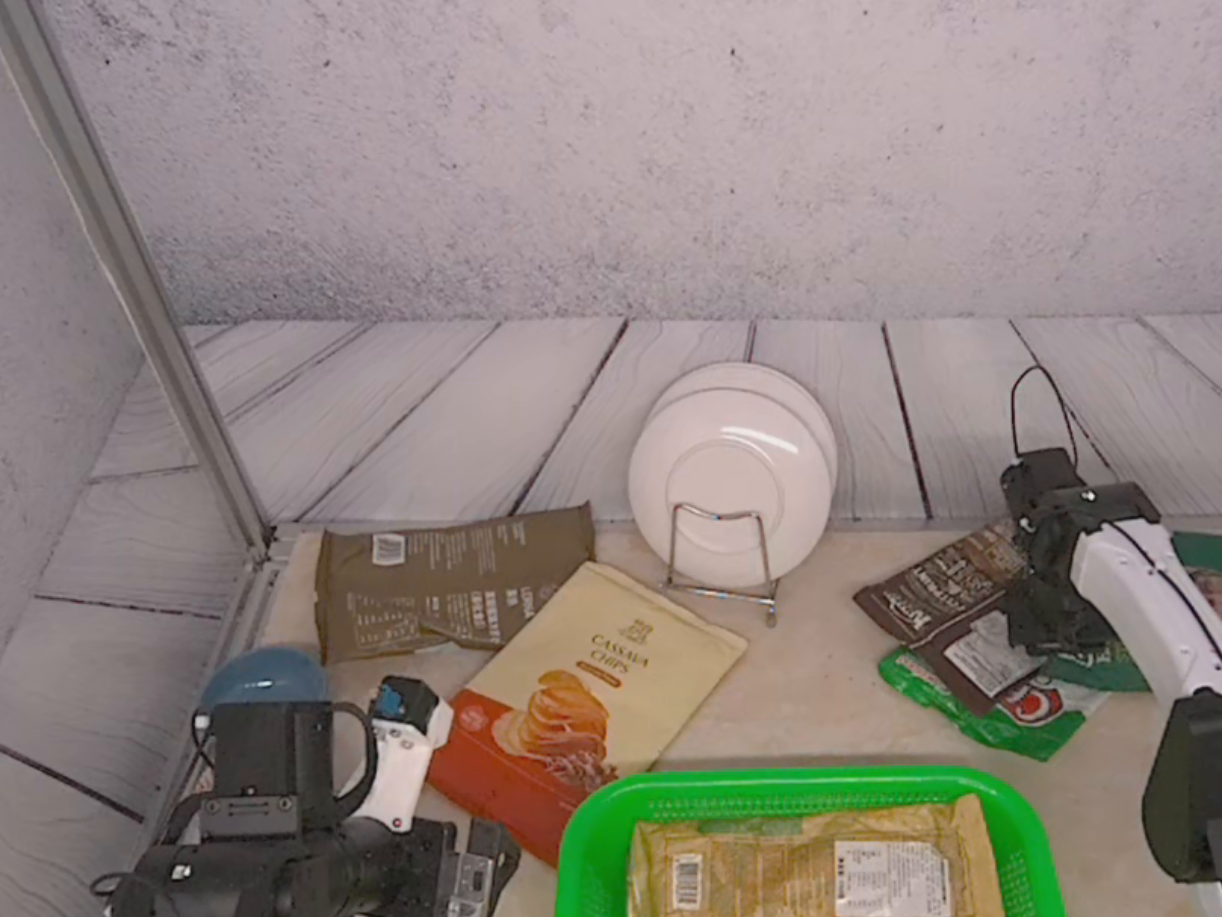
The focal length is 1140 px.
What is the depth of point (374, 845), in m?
0.671
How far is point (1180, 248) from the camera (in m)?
1.024
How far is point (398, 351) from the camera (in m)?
1.103
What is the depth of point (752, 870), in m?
0.917
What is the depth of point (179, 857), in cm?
54.3
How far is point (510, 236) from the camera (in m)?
1.017
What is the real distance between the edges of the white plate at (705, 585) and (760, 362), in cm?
22.1
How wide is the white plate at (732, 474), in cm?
20.4
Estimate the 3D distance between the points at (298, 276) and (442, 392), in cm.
16.9
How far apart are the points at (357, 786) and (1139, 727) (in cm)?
71.5
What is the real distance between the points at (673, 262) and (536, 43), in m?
0.217
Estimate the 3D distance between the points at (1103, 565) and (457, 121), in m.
0.623
